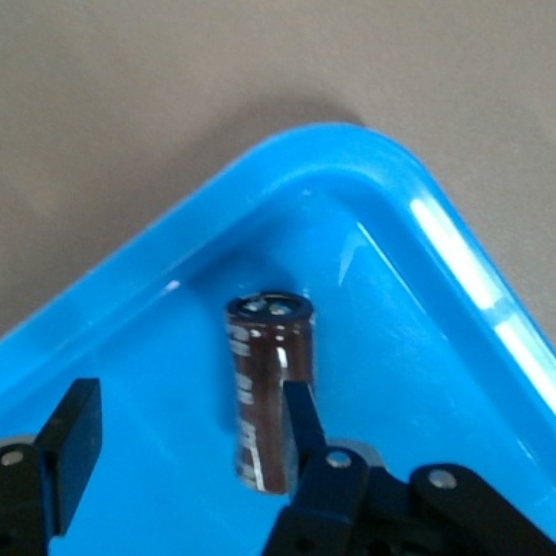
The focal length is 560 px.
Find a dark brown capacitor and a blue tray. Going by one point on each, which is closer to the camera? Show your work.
Dark brown capacitor: at (270, 388), depth ~ 17.4 cm
Blue tray: at (450, 342), depth ~ 19.7 cm
Compare the depths: 17.4 < 19.7
Closer: dark brown capacitor
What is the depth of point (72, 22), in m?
0.188
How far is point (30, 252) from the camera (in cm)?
20.6
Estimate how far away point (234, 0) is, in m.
0.183
